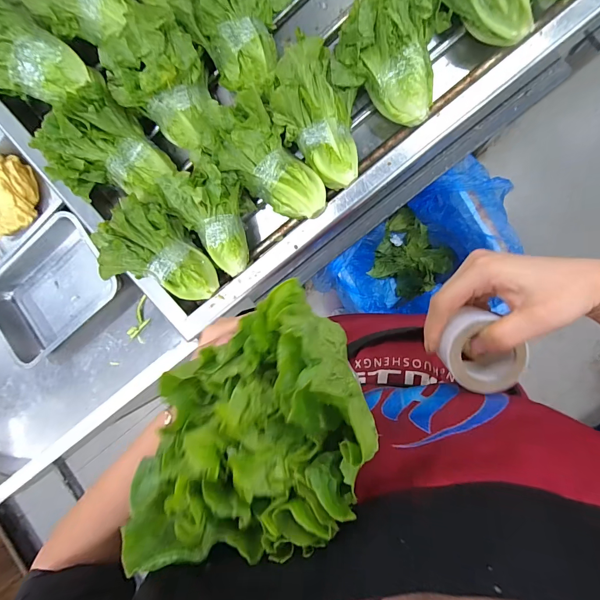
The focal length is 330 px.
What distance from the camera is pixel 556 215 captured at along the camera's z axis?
4.106ft

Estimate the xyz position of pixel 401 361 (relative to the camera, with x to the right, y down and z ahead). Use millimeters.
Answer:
(106, 63, 343)

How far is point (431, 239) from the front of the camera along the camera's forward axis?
3.549 ft

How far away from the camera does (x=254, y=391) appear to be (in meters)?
0.177

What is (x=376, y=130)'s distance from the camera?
538 mm

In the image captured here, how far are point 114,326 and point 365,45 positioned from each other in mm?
724

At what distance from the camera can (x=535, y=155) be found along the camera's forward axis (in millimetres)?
1216

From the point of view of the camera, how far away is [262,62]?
18.20 inches

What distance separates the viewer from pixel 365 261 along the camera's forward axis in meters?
1.091

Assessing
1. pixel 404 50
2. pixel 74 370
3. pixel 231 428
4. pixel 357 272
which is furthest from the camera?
pixel 357 272

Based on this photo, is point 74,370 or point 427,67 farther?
point 74,370

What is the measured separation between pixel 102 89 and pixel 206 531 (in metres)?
0.585

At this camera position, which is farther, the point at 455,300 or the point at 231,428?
the point at 455,300

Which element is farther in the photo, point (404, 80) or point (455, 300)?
point (404, 80)

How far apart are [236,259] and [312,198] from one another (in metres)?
0.156

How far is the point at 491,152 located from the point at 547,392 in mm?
945

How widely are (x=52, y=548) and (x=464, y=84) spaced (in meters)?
0.733

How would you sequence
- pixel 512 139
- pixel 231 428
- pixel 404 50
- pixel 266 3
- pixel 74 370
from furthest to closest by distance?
pixel 512 139 > pixel 74 370 > pixel 266 3 > pixel 404 50 > pixel 231 428

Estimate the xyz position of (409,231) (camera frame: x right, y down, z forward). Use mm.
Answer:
(394, -251, 1157)

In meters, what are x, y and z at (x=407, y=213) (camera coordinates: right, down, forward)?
(0.375, -0.306, 1.119)

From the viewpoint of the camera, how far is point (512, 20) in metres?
0.426

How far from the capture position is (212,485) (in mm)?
174

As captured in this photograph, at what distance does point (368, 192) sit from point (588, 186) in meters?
1.214
